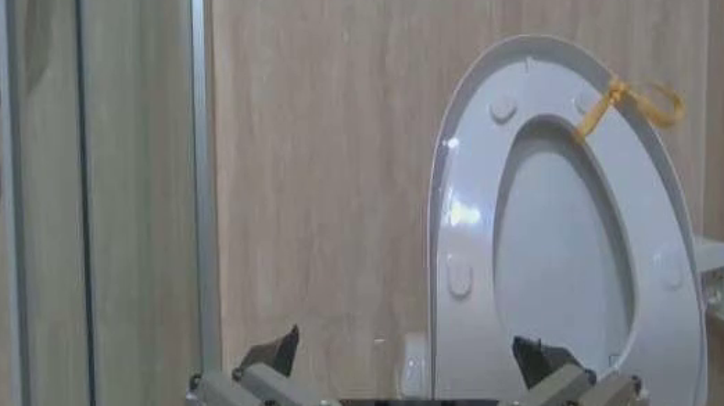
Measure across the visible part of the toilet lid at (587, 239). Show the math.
Real span ≈ 36.9 cm
Endpoints: (428, 243), (689, 237)
Span in pixels = √((689 − 428)² + (243 − 237)²) = 261 px
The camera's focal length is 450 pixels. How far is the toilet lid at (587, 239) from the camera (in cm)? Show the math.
Distance = focal length × real span / span in pixels = 450 × 36.9 / 261 = 63.6 cm
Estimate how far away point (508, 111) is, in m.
0.661
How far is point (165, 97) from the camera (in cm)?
84.3
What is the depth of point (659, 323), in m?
0.613
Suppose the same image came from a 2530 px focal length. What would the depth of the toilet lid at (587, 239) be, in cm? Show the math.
Distance = focal length × real span / span in pixels = 2530 × 36.9 / 261 = 357.7 cm
